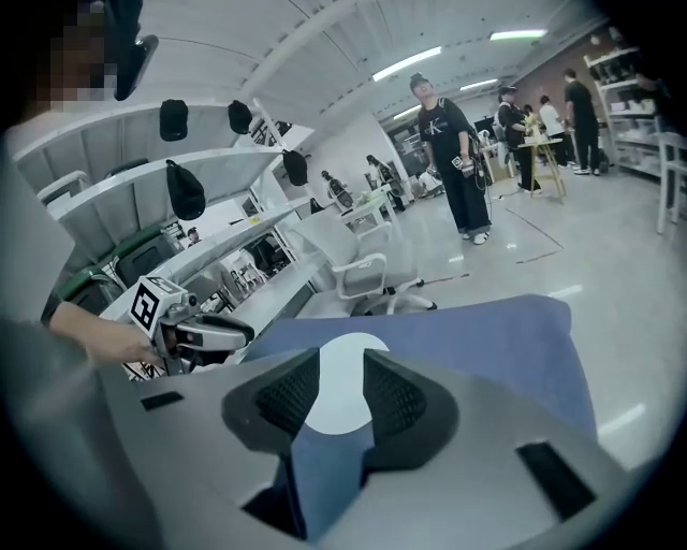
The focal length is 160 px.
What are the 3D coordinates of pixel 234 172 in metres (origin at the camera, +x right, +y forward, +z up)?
(-0.733, 0.851, 0.653)

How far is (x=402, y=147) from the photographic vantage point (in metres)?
3.88

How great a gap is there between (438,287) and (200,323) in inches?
52.77

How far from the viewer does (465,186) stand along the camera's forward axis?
3.731 ft

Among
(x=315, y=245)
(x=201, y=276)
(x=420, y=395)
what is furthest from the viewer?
(x=201, y=276)

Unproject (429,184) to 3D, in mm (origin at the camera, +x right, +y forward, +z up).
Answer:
(2143, 3523, 2187)

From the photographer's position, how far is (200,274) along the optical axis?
0.88 metres

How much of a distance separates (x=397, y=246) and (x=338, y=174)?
420.2cm

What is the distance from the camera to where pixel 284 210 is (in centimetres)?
89.2

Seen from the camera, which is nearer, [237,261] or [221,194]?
[221,194]

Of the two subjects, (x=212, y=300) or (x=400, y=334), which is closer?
(x=400, y=334)

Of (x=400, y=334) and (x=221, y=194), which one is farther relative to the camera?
(x=221, y=194)

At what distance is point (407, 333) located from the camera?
0.22m

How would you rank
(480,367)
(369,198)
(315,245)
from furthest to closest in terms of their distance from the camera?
(369,198) → (315,245) → (480,367)

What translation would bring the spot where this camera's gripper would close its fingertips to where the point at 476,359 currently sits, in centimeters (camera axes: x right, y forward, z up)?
(15.5, 3.2, -4.7)

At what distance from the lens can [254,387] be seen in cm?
5.0

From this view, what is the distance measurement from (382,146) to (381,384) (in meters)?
5.07

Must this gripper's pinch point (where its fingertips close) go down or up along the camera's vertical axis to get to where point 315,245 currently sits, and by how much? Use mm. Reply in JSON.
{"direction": "up", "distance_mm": 191}

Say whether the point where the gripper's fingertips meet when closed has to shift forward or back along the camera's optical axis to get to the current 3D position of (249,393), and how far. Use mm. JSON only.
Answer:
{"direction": "back", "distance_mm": 59}

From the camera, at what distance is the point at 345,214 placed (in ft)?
4.42

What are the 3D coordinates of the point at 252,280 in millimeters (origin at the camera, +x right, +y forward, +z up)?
(-2287, 3689, -251)

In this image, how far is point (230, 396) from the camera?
42 mm

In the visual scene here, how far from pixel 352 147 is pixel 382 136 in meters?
0.87

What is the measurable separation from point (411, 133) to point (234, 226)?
5306mm

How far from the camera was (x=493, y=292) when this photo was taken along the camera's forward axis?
82.6cm

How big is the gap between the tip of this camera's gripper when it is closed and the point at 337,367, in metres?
0.16

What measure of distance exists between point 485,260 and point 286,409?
156.5cm
